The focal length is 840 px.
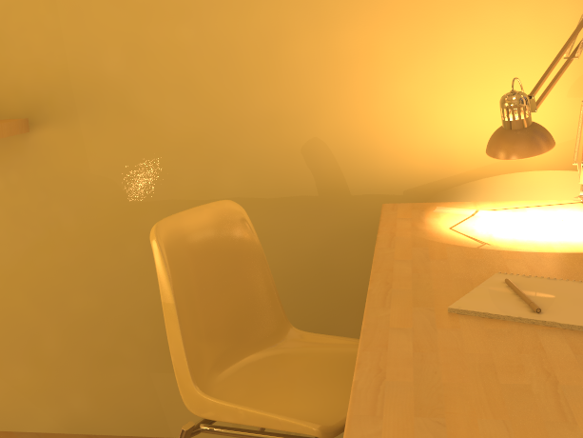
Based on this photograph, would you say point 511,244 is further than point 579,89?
No

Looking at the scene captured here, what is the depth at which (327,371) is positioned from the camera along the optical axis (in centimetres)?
188

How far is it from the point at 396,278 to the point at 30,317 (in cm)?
143

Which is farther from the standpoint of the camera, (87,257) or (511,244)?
(87,257)

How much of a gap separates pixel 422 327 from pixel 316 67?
3.87 feet

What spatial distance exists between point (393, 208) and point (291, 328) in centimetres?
39

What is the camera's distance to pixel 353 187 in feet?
7.58

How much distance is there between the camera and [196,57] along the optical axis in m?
2.30

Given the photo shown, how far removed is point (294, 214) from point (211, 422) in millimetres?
753

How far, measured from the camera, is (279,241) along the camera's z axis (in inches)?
93.3

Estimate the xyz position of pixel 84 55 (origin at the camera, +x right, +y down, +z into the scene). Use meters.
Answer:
(-0.59, -0.46, 2.34)

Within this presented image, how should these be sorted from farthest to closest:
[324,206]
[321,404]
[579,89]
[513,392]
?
[324,206], [579,89], [321,404], [513,392]

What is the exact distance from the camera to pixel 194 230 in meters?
1.86

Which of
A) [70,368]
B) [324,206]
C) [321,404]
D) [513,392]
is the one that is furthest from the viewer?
[70,368]

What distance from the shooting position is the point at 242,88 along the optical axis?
2298 mm

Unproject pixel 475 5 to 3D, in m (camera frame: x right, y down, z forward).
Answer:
(0.47, -0.55, 2.18)

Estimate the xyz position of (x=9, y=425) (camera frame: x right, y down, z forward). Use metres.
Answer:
(-0.88, 0.65, 2.61)

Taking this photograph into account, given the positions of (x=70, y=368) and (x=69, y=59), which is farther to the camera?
(x=70, y=368)

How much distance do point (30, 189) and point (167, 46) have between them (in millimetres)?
597

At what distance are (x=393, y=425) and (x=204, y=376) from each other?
94cm

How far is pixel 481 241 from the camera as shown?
1.74 metres

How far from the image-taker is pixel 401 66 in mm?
2231

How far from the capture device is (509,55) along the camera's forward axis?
2192mm
